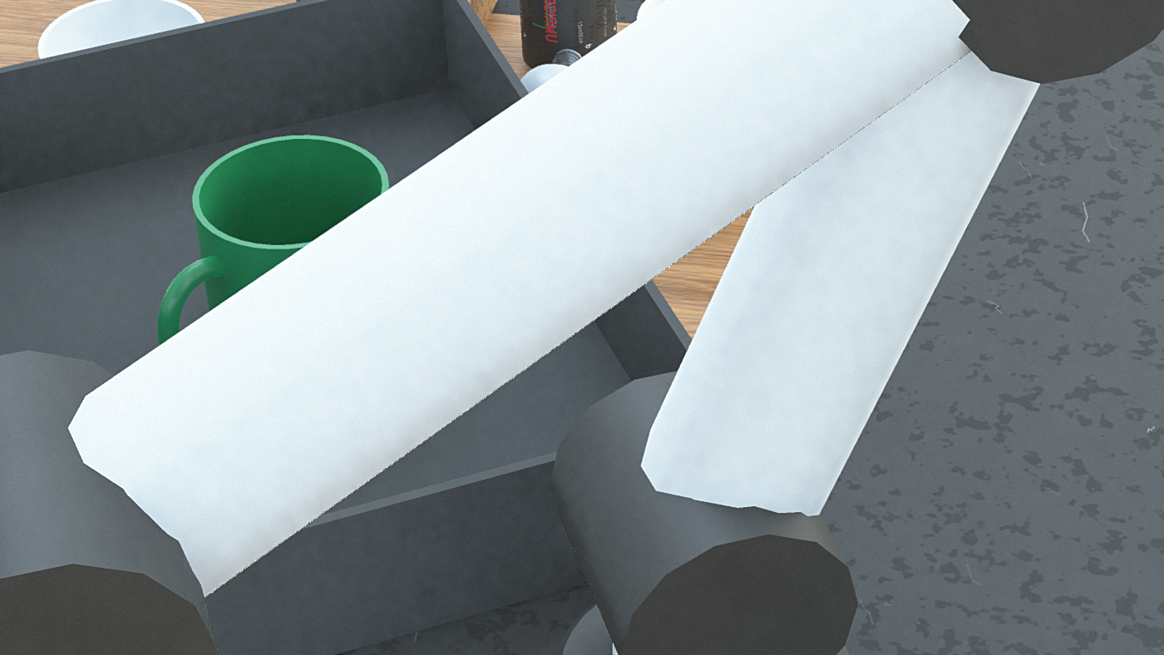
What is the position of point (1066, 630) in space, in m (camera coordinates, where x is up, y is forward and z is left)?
(-0.129, 1.193, -0.207)

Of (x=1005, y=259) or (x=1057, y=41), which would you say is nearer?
(x=1057, y=41)

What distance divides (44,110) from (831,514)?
480 mm

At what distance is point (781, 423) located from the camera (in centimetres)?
102.0

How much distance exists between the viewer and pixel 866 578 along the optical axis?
1.223 meters

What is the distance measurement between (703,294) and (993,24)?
482mm

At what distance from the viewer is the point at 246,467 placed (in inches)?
32.86

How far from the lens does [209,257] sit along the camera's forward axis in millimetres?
1278

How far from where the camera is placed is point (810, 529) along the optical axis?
1.042 m

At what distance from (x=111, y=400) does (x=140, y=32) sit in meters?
0.759

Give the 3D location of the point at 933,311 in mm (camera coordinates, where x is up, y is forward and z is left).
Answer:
(8, 1370, -172)

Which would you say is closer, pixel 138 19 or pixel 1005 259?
pixel 1005 259

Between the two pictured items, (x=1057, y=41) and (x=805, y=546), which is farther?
(x=805, y=546)

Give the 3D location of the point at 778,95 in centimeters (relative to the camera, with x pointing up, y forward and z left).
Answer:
(7.4, 88.5, -6.2)

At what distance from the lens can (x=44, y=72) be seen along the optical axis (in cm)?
143.9

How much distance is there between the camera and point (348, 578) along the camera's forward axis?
3.850 ft

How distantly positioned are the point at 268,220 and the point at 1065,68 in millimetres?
523

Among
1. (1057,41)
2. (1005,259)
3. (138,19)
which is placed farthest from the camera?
(138,19)

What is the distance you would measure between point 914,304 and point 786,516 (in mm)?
97

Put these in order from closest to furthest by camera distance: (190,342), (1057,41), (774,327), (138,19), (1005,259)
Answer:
(190,342)
(1057,41)
(774,327)
(1005,259)
(138,19)

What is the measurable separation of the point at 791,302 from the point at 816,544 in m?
0.098

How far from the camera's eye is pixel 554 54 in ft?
5.007

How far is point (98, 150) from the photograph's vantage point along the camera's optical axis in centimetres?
147.8
